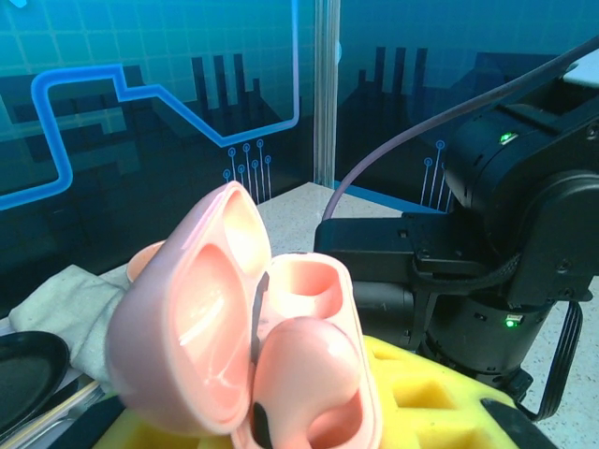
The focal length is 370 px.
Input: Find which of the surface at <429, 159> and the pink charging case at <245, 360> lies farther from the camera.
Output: the surface at <429, 159>
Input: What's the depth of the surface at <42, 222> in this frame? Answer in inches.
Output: 19.3 in
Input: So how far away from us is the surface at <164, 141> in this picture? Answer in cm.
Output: 58.8 cm
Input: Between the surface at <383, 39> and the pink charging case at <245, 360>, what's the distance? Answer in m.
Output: 0.767 m
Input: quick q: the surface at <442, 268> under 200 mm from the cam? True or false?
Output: true
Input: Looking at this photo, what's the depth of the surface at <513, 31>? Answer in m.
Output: 0.566 m
